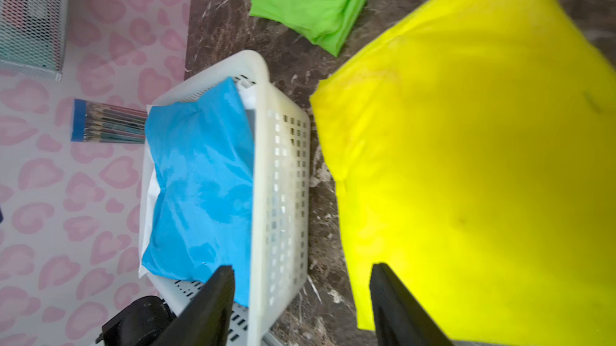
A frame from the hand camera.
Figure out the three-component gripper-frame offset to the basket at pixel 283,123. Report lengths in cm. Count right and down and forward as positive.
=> [-1.6, -0.1, +15.3]
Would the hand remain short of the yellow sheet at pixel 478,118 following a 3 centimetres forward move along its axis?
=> yes
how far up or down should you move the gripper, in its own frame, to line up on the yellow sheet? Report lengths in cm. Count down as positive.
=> -3.4
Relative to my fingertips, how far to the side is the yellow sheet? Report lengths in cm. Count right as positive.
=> +11.4
